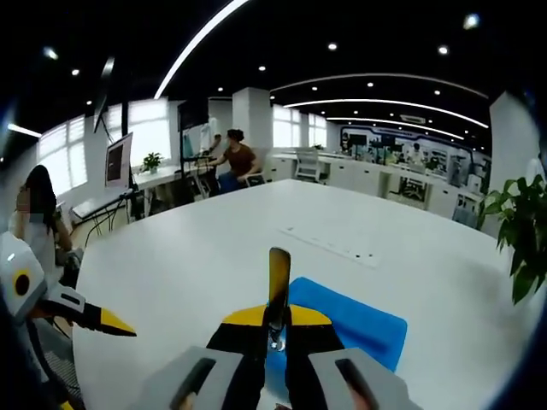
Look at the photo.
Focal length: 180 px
Which one is farther, camera-wise: the tweezers at (279, 272) or the point at (290, 143)?
=> The point at (290, 143)
Find the distance between the point at (200, 183) and the camera. Measure in centimeters.
=> 203 centimeters
What's the camera depth reading for the point at (158, 234)? Measure in centimeters.
=> 46 centimeters
How far from the point at (371, 278) is the tweezers at (279, 272)? Measure in centimeters.
=> 30 centimeters
I'd like the distance from the camera to the point at (386, 151). Measure in centimeters.
=> 361 centimeters
Which one is deeper in the image, the point at (316, 131) or the point at (371, 278)?
=> The point at (316, 131)
